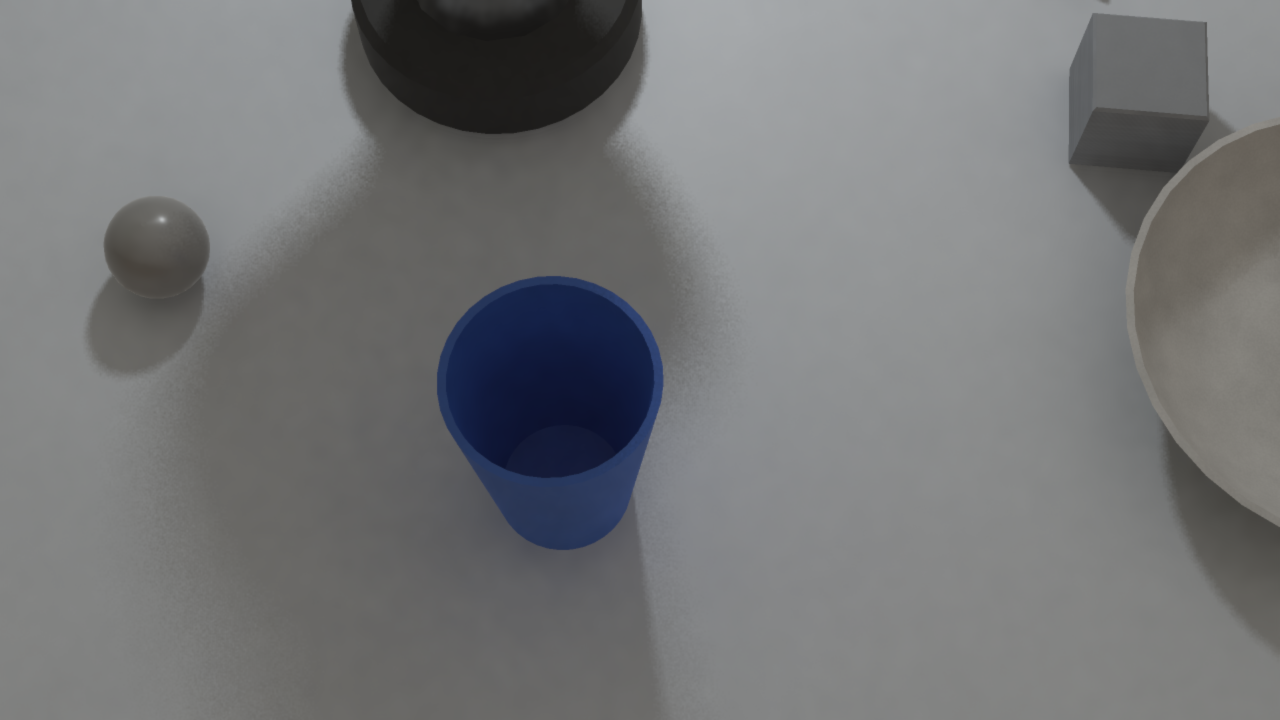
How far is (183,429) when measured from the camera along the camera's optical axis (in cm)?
68.4

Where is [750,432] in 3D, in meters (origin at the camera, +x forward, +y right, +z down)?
(0.683, 0.042, 0.028)

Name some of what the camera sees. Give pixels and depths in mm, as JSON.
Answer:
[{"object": "block", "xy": [1138, 92], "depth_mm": 688}]

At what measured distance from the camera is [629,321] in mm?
585

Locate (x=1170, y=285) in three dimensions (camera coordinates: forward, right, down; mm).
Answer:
(686, 204, -29)

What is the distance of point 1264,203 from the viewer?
702 millimetres

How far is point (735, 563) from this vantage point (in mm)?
664

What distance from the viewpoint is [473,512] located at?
0.671m

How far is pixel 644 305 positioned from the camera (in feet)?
2.307

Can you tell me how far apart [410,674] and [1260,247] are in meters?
0.368

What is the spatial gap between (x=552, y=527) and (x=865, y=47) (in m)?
0.258

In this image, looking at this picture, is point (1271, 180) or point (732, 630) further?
point (1271, 180)

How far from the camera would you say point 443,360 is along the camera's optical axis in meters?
0.577

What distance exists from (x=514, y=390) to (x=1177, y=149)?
28.1 centimetres

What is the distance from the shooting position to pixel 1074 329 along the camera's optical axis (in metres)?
0.699

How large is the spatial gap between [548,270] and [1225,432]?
0.875 feet

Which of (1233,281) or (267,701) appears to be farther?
(1233,281)
